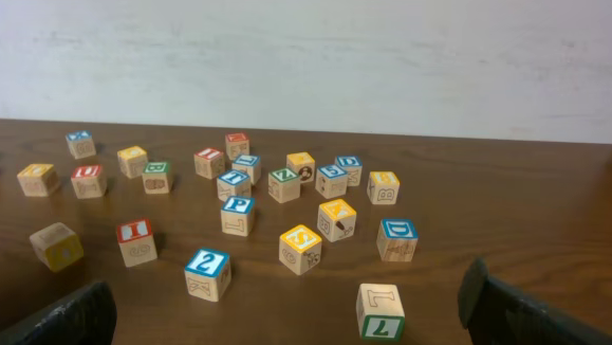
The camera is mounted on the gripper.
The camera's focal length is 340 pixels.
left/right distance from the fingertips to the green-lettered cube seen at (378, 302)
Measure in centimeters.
right by 7.1 centimeters
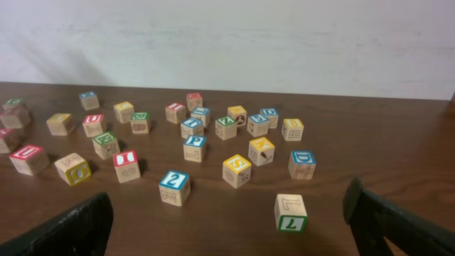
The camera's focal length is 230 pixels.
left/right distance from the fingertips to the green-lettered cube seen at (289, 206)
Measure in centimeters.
right by 7.1 centimeters
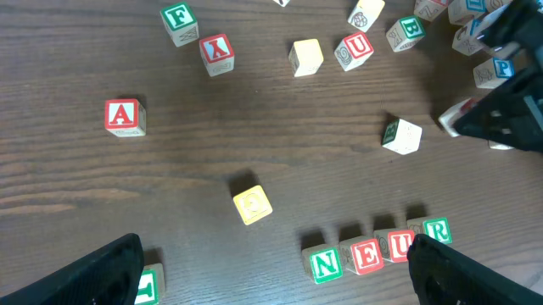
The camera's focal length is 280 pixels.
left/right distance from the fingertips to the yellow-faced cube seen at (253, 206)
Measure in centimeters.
left by 1.9 centimeters
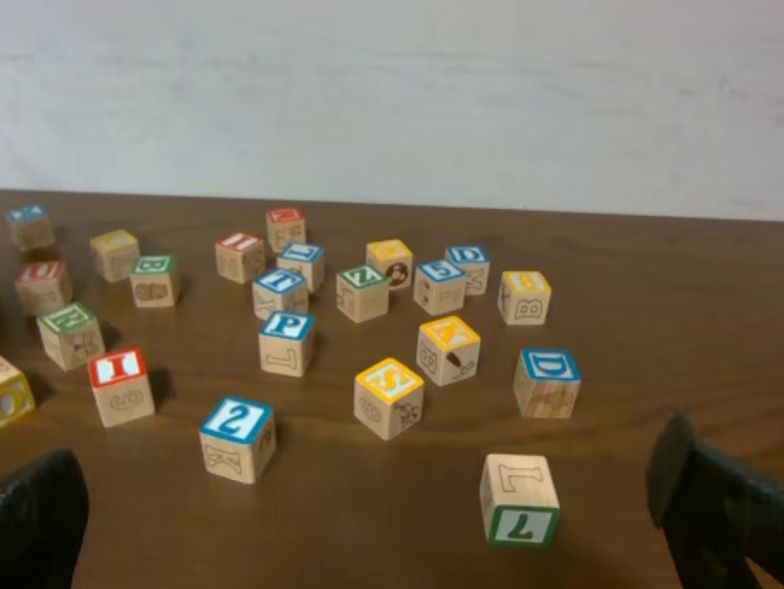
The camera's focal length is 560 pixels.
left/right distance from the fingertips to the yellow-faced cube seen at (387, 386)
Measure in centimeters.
right by 1.4 centimeters
